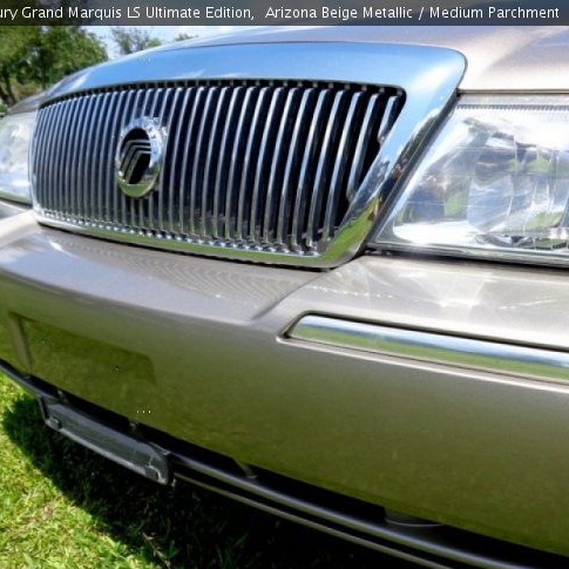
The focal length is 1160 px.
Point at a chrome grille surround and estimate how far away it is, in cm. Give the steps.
Position in the image: (243, 146)
Edges: (35, 174), (440, 114)
Size in pixels = sqrt((440 - 35)^2 + (174 - 114)^2) = 409 px
Physical size ≈ 51.7 cm
Distance from the camera = focal length * physical size / size in pixels = 1160 * 51.7 / 409 = 146.6 cm
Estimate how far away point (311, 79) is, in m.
1.419
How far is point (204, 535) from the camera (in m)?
1.814
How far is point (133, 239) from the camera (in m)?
1.601
